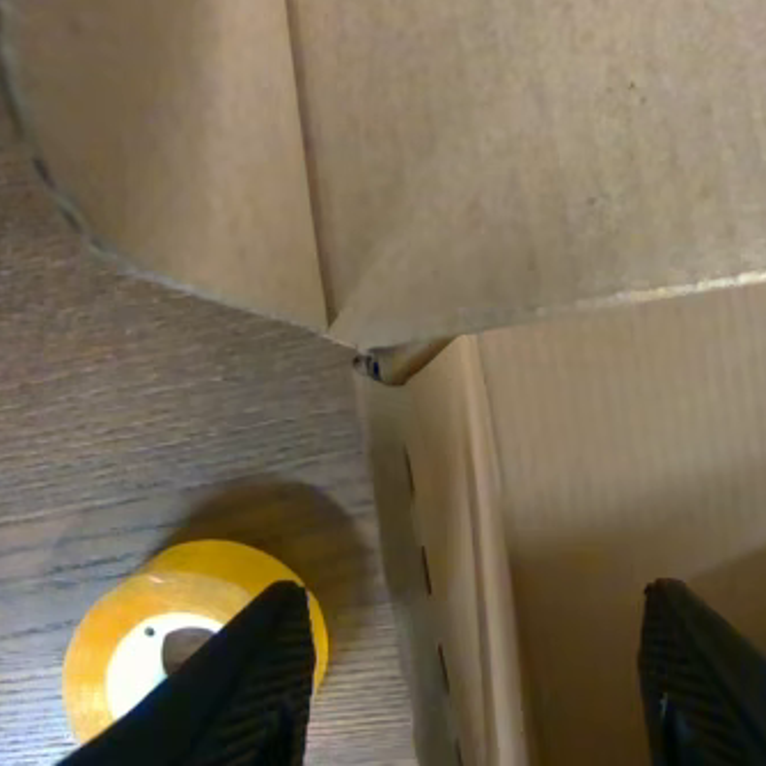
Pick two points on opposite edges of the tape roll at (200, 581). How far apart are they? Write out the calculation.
Actual size ~ 5.0 cm
Edges: (64, 690), (255, 551)
Size in the image = sqrt((255 - 64)**2 + (690 - 551)**2) = 236 px
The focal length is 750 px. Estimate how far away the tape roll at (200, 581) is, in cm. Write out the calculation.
Distance = focal length * actual size / size in the image = 750 * 5.0 / 236 = 15.9 cm
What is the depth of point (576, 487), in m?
0.173
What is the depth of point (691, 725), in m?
0.075
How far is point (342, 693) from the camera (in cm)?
18.2
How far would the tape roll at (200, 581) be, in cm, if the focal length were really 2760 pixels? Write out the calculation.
Distance = focal length * actual size / size in the image = 2760 * 5.0 / 236 = 58.5 cm
